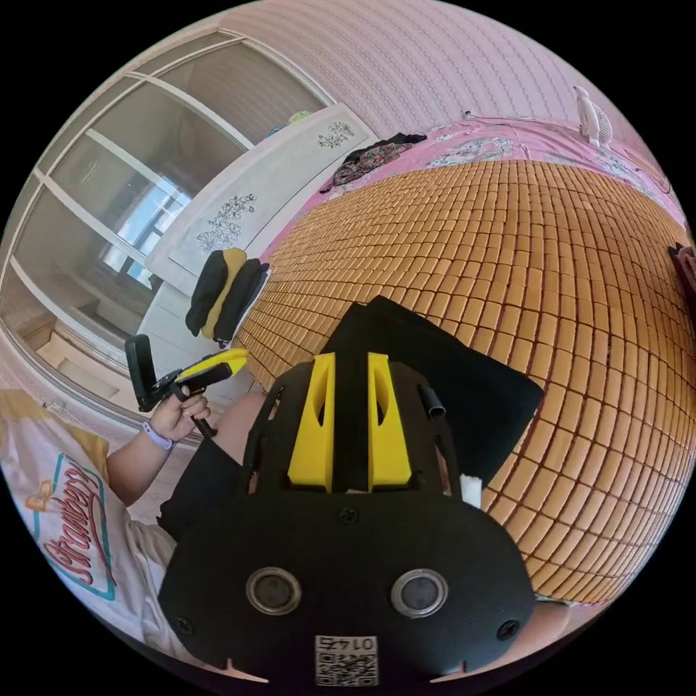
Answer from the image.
[request] Tell me the distance between the camera and the point at (328, 246). (in inches)
[reply] 25.5
[request] What distance separates the point at (336, 329) from the camera (inches)?
[reply] 15.9
[request] Determine whether the point at (307, 430) or the point at (263, 283) is closer to the camera.
[reply] point at (307, 430)
[request] Determine the distance from the point at (263, 283) to the point at (220, 258). (in inches)
[reply] 8.7
